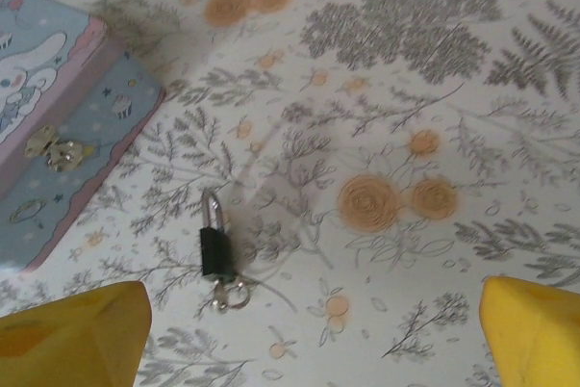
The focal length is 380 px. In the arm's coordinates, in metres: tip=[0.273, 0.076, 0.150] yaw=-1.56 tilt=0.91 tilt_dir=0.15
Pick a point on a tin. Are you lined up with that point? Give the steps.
Tin: pixel (58, 117)
Spot straight below the gripper: (356, 322)
Offset right in the image ≈ -0.172 m
Offset up in the image ≈ 0.116 m
Image right, in the arm's axes = (cos(yaw), sin(yaw)) = (cos(-1.56), sin(-1.56)) = (0.011, -1.000)
Image up, in the arm's axes = (-sin(yaw), cos(yaw)) = (1.000, 0.011)
Move = offset right · image right + offset up · image up = -0.172 · (0.011, -1.000) + 0.116 · (1.000, 0.011) = (0.114, 0.173) m
Goal = tip + move = (0.273, 0.076) + (0.114, 0.173) = (0.387, 0.249) m
Distance to move = √(0.114² + 0.173²) = 0.207 m
Lined up (within 0.02 m)? 0.207 ≥ 0.02, so no
